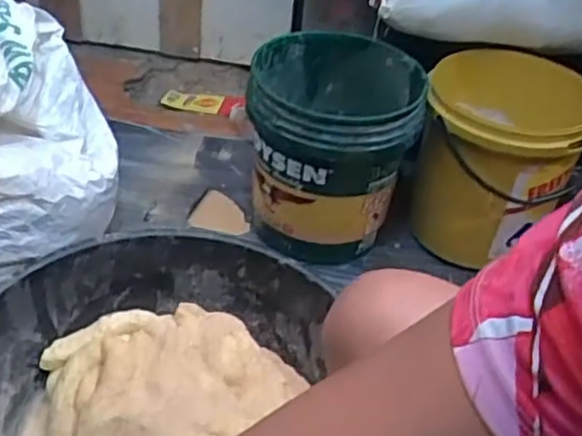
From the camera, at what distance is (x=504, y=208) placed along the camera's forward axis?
45.30 inches

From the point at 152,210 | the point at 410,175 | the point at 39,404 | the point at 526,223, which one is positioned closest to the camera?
the point at 39,404

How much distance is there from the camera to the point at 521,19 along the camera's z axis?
1.168m

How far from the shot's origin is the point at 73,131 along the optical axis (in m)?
1.084

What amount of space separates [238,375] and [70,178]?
390mm

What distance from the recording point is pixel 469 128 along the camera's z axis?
3.570 ft

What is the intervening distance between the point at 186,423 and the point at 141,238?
0.283 m

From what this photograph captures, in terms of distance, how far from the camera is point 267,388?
976 mm

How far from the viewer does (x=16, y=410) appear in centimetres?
91.8

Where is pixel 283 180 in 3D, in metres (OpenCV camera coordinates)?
(-0.013, -0.062, 1.139)

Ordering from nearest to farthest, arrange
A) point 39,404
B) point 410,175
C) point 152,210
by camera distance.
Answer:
point 39,404, point 152,210, point 410,175

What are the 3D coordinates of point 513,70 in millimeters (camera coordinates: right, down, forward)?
(396, -264, 1232)

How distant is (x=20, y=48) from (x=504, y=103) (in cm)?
82.7

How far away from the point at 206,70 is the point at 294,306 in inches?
33.82

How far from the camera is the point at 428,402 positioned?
29.1 centimetres

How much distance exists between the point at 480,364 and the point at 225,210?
3.509 feet

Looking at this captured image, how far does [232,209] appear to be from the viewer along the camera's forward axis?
1.321 m

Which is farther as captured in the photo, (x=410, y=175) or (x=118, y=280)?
(x=410, y=175)

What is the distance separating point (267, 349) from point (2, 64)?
0.560 metres

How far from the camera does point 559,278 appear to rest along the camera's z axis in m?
0.261

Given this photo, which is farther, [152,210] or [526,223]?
[152,210]

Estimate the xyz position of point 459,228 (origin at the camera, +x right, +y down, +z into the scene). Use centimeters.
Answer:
(29.2, 1.8, 119.2)

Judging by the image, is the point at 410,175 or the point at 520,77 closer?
the point at 520,77
